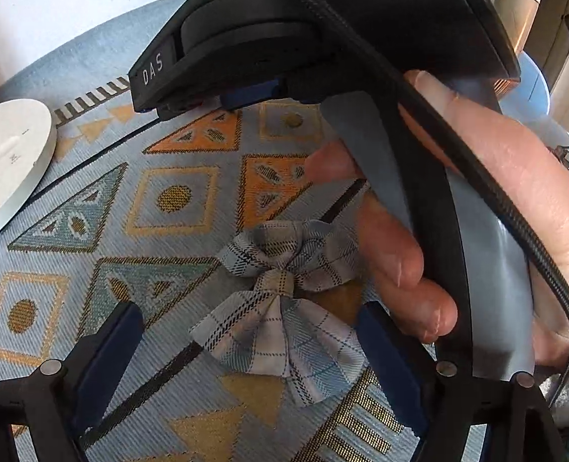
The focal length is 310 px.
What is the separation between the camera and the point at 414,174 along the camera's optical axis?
8.1 centimetres

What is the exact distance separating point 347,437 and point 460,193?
0.09m

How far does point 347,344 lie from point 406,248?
4.7 centimetres

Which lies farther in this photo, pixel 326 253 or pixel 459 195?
pixel 326 253

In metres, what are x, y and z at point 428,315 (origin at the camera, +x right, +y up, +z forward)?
(0.043, -0.025, 0.082)

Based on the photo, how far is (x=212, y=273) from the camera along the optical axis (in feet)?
0.43

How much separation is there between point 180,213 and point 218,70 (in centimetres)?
8.7

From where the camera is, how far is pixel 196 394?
0.329 ft

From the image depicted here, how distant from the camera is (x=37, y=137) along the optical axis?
142 millimetres

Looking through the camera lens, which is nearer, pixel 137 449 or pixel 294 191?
pixel 137 449

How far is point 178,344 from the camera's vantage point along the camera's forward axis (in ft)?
0.36

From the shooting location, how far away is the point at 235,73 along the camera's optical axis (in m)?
0.08

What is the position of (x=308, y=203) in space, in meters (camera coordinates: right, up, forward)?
(0.012, 0.014, 0.161)

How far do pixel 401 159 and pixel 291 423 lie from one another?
98mm

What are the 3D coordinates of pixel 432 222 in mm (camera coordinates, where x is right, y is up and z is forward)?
(42, 2, 81)

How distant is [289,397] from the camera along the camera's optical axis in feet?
0.34

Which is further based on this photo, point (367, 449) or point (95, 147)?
point (95, 147)

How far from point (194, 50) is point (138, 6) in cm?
30.4

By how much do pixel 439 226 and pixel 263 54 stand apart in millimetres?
66

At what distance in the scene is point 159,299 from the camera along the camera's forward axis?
0.392 feet

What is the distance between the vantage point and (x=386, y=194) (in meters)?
0.09

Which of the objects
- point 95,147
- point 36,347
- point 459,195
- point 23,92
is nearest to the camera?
point 459,195

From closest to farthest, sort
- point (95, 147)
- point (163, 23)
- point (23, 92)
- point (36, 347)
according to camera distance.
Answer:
point (36, 347)
point (95, 147)
point (23, 92)
point (163, 23)
